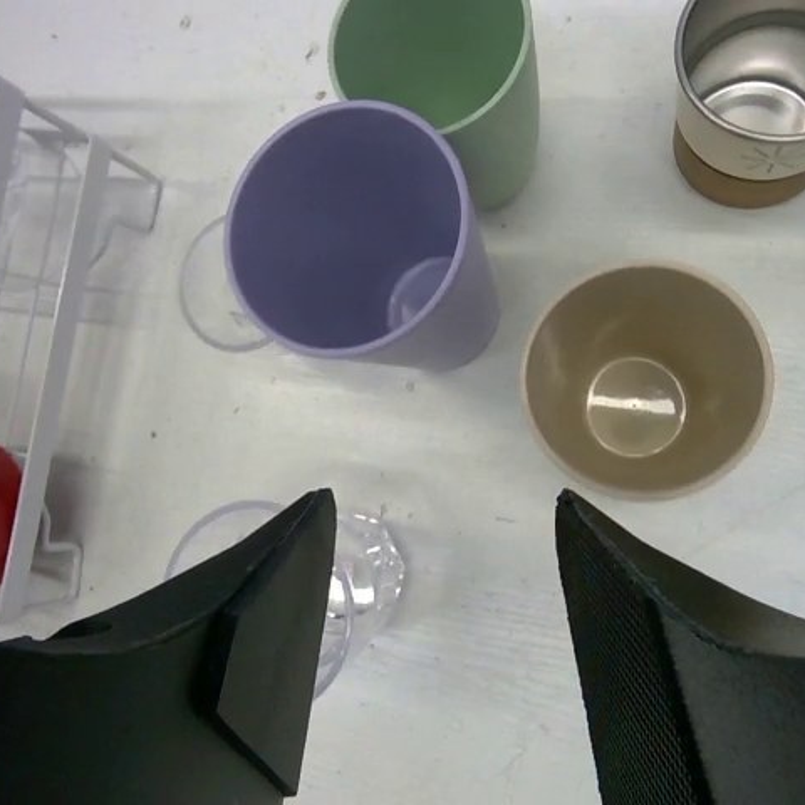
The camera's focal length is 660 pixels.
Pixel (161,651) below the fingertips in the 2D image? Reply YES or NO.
YES.

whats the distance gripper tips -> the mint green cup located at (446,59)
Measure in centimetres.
22.6 cm.

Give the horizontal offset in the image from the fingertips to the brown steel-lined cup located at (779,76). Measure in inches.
5.9 in right.

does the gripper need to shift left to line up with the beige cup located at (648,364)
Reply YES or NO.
NO.

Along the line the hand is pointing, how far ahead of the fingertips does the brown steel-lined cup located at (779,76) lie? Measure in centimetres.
22.3 cm.

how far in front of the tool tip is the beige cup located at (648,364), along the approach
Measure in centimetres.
13.2 cm.

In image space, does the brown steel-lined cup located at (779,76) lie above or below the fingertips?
Above.

